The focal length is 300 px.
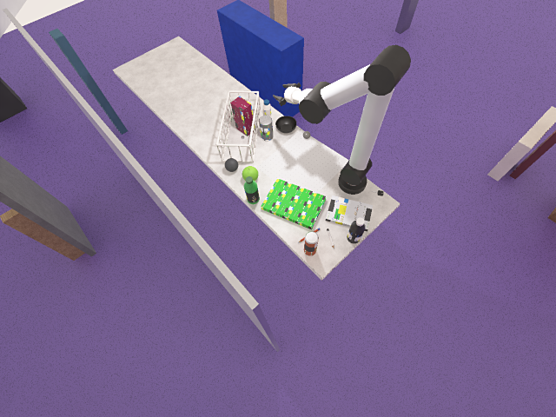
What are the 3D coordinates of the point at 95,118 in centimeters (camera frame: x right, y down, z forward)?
(-62.8, -31.0, 104.0)

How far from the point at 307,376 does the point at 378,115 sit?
152.0 centimetres

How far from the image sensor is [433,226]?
7.261 ft

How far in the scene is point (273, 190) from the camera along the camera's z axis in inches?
54.86

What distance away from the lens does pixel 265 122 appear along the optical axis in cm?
147.6

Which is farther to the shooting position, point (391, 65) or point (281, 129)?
point (281, 129)

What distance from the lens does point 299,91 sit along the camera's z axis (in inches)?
44.37

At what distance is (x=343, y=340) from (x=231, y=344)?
69.7 cm

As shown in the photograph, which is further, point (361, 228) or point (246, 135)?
point (246, 135)

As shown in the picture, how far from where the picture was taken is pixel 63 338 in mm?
1942

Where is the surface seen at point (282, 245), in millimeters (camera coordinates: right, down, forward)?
(35, 269, 2192)

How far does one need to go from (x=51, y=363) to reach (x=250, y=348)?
4.072 feet

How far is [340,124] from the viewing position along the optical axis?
274.8 centimetres

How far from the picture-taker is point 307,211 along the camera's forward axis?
52.43 inches

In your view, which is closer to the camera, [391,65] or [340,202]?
[391,65]

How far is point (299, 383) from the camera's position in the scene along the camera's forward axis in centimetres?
176.1

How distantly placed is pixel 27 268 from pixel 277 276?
182.3cm
